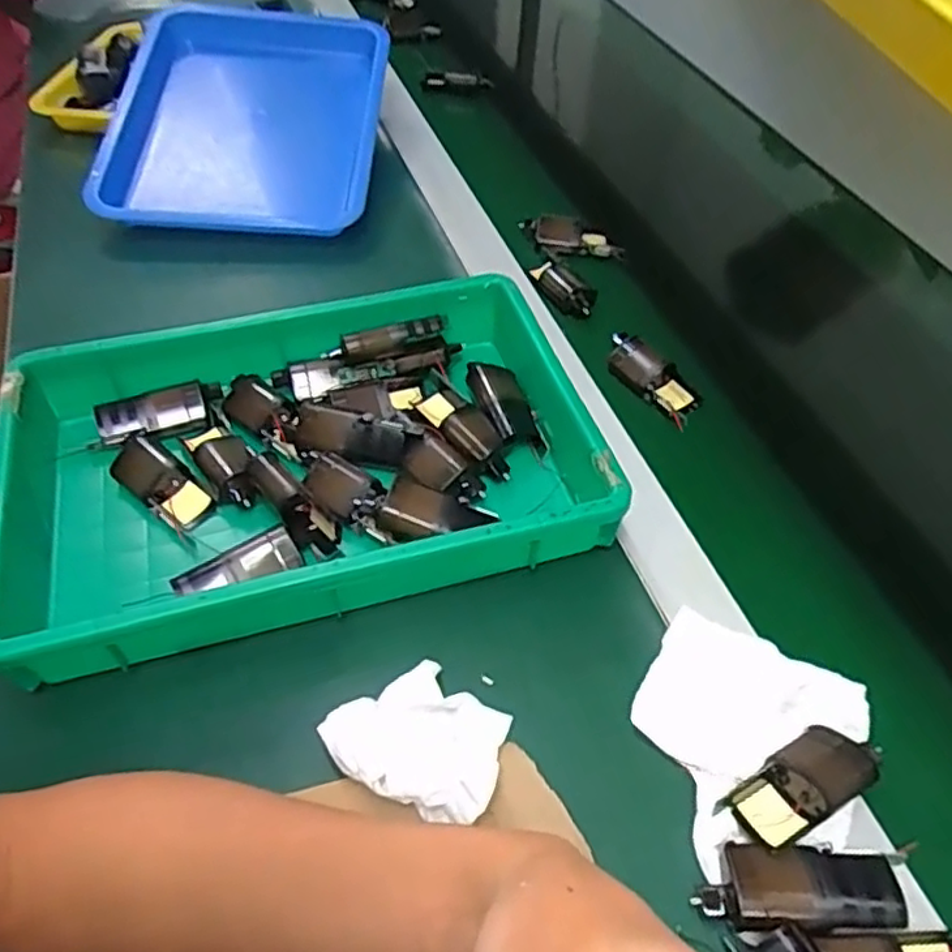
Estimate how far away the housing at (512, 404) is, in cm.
56.5
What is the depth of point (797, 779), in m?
0.389
